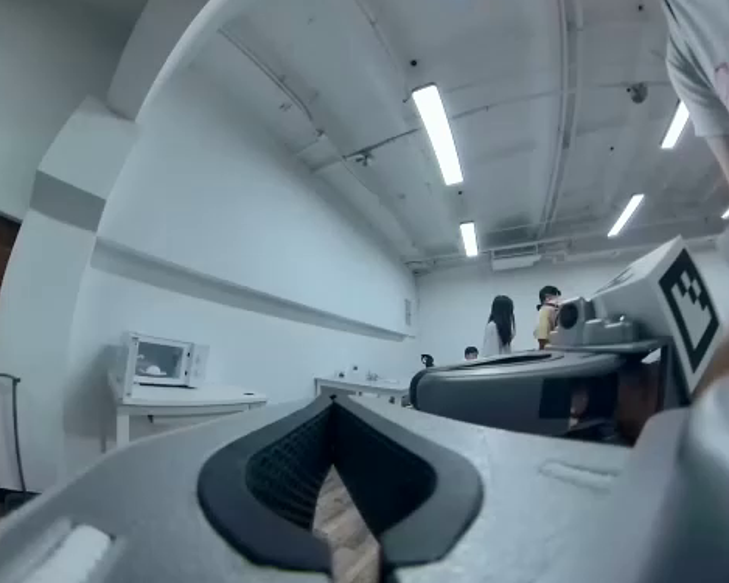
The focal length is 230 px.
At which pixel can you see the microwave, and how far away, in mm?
(160, 359), 947 mm

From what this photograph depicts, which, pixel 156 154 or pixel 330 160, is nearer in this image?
pixel 156 154

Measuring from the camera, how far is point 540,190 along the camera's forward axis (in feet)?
10.242

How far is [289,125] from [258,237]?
1.227 m

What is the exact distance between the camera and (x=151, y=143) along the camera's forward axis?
98.1 cm

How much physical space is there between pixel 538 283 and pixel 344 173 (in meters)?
4.502

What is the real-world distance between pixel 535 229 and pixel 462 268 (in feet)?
5.798

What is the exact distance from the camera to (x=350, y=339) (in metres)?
3.167

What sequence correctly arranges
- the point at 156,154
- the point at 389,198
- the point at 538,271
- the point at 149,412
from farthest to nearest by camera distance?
the point at 538,271 > the point at 389,198 > the point at 156,154 > the point at 149,412

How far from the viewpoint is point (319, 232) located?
254.7cm

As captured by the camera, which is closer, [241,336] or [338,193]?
[241,336]

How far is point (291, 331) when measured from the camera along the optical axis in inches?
87.69

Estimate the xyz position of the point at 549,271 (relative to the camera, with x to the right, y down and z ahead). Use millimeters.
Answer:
(3951, -396, 4393)

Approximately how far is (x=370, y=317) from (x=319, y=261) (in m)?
1.310

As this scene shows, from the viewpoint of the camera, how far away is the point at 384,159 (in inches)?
106.74

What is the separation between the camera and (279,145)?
2.059 m

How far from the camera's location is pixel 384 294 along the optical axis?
155.92 inches

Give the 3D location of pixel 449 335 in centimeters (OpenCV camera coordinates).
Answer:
(187.8, 95.4, 502.8)
